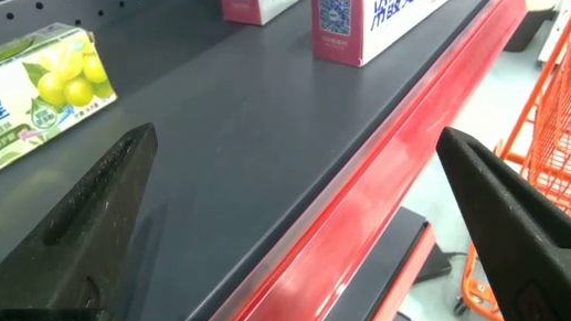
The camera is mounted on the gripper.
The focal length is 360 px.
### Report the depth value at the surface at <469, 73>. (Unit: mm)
282 mm.

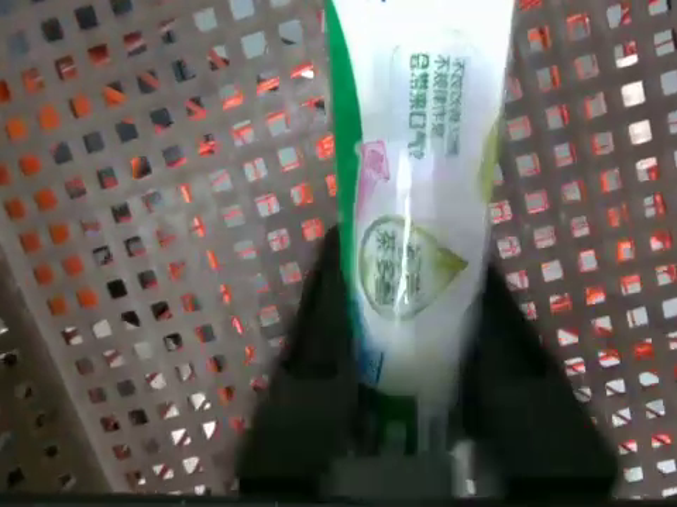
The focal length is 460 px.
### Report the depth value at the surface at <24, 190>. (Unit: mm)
151 mm.

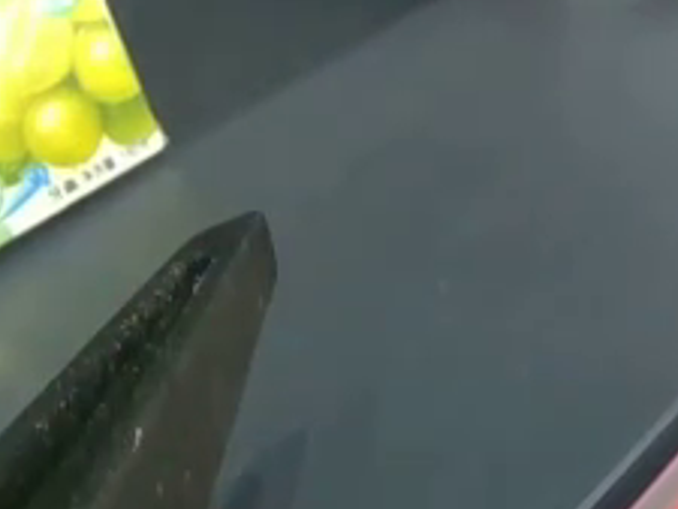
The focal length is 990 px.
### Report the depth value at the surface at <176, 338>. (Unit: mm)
107 mm.

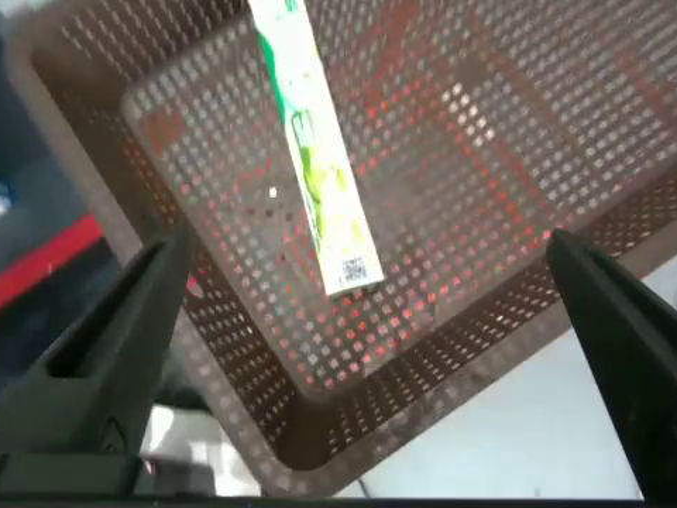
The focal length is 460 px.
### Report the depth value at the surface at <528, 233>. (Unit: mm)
347 mm.

